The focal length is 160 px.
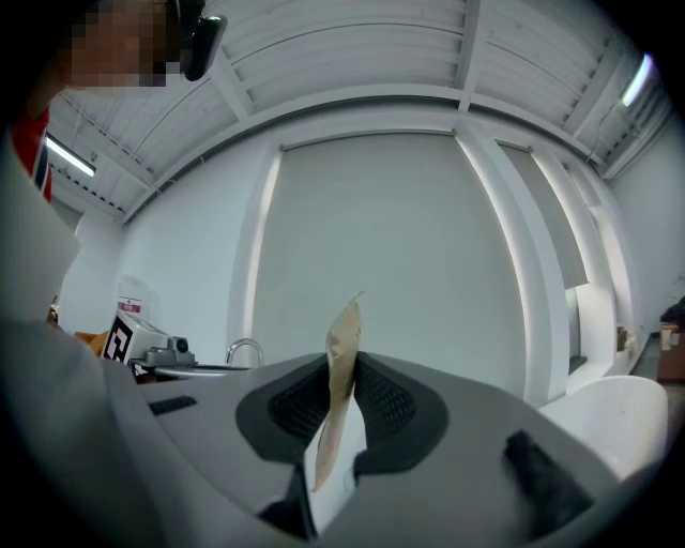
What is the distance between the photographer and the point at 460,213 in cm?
79.6

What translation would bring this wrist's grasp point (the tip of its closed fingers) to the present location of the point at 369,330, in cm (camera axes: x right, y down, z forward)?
(12.7, 21.1, 61.0)

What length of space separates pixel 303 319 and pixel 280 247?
0.430 m

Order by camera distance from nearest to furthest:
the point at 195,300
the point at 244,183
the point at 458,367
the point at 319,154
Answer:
1. the point at 458,367
2. the point at 195,300
3. the point at 244,183
4. the point at 319,154

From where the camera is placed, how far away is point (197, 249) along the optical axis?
828mm

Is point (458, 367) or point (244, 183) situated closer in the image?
point (458, 367)

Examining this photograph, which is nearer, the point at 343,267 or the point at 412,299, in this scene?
the point at 412,299

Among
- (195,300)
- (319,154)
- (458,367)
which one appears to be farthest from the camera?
(319,154)

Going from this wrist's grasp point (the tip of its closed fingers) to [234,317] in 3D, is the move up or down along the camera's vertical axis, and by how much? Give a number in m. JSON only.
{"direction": "down", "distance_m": 0.166}

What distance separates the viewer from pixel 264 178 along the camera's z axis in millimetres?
975

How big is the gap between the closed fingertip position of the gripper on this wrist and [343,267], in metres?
0.709

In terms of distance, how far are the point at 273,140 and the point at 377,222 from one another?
1123 millimetres

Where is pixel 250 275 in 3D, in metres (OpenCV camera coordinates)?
(-0.524, 0.015, 0.841)

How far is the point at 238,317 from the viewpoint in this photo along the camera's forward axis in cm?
71.7

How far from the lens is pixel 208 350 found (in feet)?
2.083

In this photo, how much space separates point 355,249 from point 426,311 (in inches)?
18.20

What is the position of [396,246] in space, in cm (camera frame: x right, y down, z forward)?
(27.1, -13.5, 79.9)

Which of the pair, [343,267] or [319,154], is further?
[319,154]

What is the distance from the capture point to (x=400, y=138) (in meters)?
1.003

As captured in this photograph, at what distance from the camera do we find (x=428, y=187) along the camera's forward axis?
86.3cm

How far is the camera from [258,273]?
877 mm

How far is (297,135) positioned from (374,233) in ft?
3.566

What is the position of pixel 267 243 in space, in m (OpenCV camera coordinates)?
(-0.466, -0.180, 0.921)

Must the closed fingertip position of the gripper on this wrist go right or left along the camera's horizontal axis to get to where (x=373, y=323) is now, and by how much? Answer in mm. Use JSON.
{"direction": "right", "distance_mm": 143}

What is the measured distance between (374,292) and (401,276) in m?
0.158

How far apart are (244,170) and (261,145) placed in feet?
0.978

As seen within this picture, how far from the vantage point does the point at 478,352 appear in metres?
0.613
